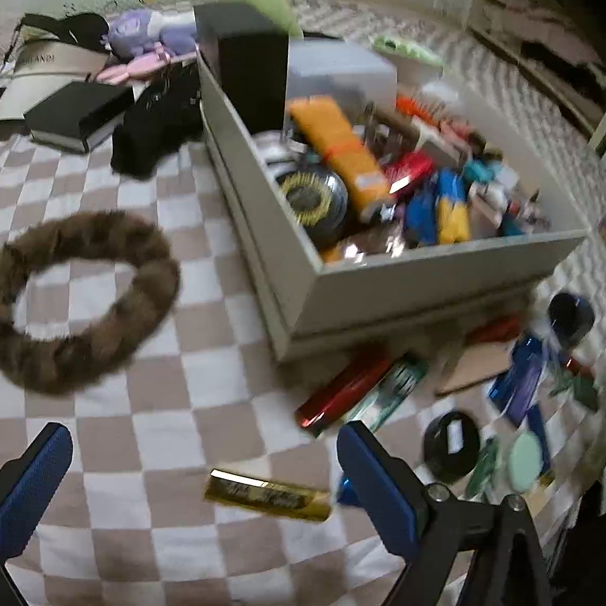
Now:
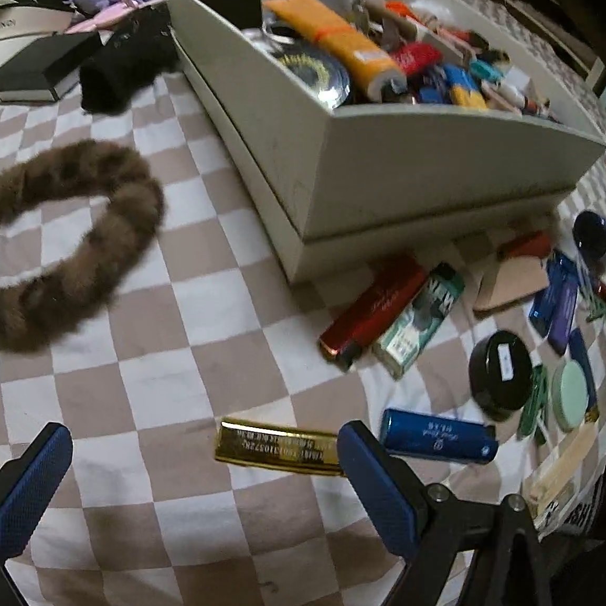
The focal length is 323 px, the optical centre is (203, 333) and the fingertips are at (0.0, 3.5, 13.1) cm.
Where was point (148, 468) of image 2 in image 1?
[149, 501]
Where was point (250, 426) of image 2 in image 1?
[235, 475]
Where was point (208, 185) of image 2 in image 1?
[218, 267]
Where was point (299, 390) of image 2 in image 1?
[275, 451]
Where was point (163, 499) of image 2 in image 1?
[160, 527]
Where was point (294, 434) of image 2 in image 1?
[268, 483]
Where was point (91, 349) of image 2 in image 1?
[109, 400]
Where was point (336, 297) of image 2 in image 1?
[315, 376]
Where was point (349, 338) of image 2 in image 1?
[321, 411]
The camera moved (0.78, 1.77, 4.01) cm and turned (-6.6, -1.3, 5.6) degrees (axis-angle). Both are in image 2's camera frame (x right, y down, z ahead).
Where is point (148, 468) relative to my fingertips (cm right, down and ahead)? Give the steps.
In image 1: (149, 501)
Lens distortion: large, but it has little effect on this depth
Corrected for the turn = (149, 501) rotated by (6.6, 1.3, -5.6) degrees = (173, 460)
Disparity in x = 173 - 148 = 25 px
Pixels from centre = 173 - 203 = -30 px
Depth = (focal length * move right - pixels from centre * move ahead) / disparity = (323 * 0.78 - (-30) * 4.01) / 25 = (251.94 - (-120.3)) / 25 = 372.24 / 25 = 14.9 cm
Right of the camera ≈ -2.7 cm
Down from the camera ≈ 6.7 cm
From the fingertips = (right, down, depth) - fingertips = (-2.7, 6.7, 14.9) - (0.0, 3.5, 13.1) = (-2.7, 3.2, 1.8) cm
Is that point where the fingertips would close? no
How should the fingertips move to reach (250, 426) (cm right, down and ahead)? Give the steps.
In image 1: (235, 475)
Lens distortion: small
Corrected for the turn = (235, 475) rotated by (6.6, 1.3, -5.6) degrees = (252, 429)
Disparity in y = 429 - 426 = 3 px, too small to triangulate
Depth by eye ≈ 14.5 cm
Right of the camera ≈ 2.2 cm
Down from the camera ≈ 4.3 cm
From the fingertips = (right, down, depth) - fingertips = (2.2, 4.3, 14.5) - (0.0, 3.5, 13.1) = (2.2, 0.8, 1.4) cm
Is that point where the fingertips would close? maybe
